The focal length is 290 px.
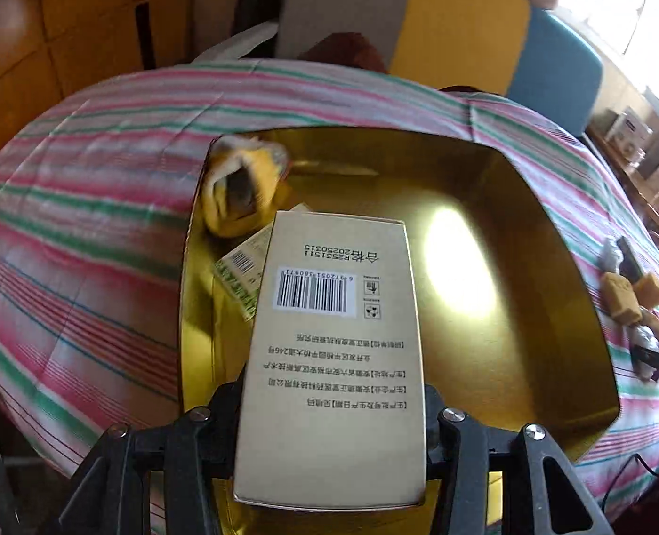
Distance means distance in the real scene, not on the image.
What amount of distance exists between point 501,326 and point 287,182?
219 mm

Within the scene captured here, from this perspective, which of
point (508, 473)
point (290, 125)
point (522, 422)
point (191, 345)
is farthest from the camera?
point (290, 125)

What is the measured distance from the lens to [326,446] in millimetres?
67

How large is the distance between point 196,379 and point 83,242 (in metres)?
0.192

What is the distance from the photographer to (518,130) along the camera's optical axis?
377mm

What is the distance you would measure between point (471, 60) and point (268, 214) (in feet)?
2.988

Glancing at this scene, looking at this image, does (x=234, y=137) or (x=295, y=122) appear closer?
(x=234, y=137)

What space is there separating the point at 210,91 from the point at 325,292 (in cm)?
39.4

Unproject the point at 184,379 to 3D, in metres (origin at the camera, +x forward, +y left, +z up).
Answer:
(0.110, 0.064, -0.049)

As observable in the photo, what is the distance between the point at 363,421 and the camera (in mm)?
72

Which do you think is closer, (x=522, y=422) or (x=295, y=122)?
(x=522, y=422)

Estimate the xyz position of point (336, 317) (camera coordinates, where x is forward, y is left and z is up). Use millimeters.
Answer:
(92, -2, -16)

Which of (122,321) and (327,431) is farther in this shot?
(122,321)

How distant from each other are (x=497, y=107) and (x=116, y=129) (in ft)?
2.028

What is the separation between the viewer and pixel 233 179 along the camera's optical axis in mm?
180

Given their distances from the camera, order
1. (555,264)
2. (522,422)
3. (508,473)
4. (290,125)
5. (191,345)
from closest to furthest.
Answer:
(508,473)
(191,345)
(522,422)
(555,264)
(290,125)

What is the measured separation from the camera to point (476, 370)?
18.0 centimetres

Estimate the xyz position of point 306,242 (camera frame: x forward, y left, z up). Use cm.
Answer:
(11.0, 0.9, 1.0)

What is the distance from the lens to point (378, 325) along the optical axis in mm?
91

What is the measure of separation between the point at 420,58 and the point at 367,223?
0.903 m

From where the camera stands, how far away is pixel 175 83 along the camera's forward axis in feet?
1.162

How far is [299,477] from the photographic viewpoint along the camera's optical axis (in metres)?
0.061

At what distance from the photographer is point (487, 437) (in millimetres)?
63
